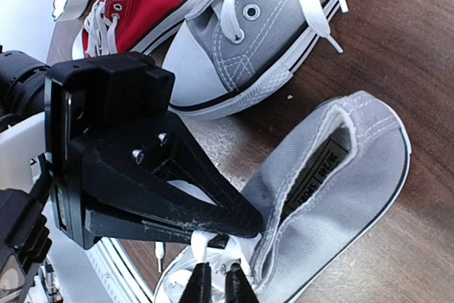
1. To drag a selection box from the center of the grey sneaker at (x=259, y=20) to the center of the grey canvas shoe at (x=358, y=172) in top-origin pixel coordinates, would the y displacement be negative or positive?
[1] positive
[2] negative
1
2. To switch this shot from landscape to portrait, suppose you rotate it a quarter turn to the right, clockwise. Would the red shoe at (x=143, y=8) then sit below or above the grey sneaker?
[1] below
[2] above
2
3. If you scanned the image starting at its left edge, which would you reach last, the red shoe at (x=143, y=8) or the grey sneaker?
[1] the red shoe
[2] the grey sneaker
2
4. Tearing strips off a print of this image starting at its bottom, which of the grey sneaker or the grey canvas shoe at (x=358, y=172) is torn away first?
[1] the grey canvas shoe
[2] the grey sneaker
1
